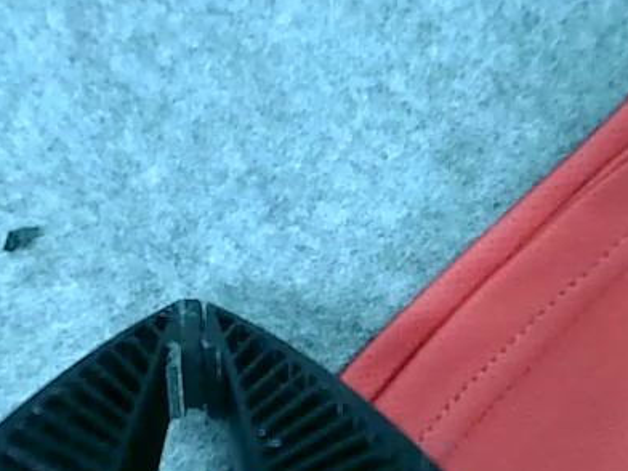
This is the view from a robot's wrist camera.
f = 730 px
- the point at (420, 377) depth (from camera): 0.127 meters
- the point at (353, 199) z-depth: 0.130 meters
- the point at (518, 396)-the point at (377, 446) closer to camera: the point at (377, 446)
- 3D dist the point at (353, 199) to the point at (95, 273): 0.048 meters
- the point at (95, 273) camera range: 0.127 meters
